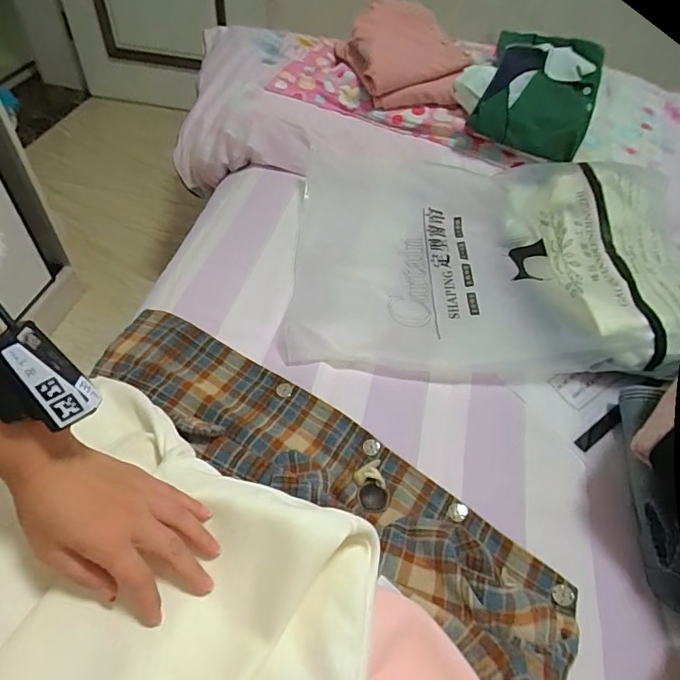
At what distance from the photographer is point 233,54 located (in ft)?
3.453

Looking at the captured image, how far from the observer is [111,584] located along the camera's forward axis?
1.141 feet

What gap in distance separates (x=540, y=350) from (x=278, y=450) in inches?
14.73

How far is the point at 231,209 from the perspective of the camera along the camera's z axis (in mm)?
920

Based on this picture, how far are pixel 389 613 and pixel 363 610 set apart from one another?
0.042m

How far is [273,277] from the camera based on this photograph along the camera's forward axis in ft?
2.441

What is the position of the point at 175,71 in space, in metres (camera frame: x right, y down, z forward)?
(-0.660, -1.078, 1.886)

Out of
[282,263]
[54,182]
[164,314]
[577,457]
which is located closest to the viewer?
[577,457]

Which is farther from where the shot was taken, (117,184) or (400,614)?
(117,184)

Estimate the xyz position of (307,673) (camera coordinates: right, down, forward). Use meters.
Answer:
(-0.024, 0.250, 0.354)

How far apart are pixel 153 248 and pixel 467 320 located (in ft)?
3.808

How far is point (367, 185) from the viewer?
89.6 centimetres

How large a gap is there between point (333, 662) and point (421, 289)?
542mm

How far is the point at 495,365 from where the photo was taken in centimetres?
64.5

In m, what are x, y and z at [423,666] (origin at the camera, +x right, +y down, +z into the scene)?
(0.068, 0.264, 0.381)

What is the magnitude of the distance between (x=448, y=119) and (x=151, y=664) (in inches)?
37.39

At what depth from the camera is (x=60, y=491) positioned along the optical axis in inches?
12.94

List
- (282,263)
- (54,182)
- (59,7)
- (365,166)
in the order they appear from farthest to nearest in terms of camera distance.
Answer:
(59,7) > (54,182) > (365,166) > (282,263)

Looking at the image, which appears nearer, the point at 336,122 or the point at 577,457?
the point at 577,457

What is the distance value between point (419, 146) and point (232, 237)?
0.405 meters

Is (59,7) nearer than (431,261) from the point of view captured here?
No

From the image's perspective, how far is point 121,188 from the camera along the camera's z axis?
1.698 metres

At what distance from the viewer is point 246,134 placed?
0.933m
